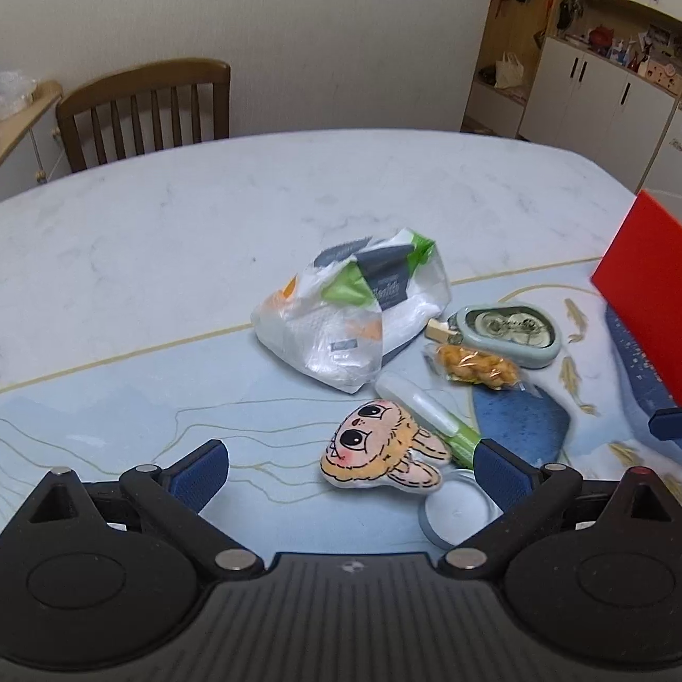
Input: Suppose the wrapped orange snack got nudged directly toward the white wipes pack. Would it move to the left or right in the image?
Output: left
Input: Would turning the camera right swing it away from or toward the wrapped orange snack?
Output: toward
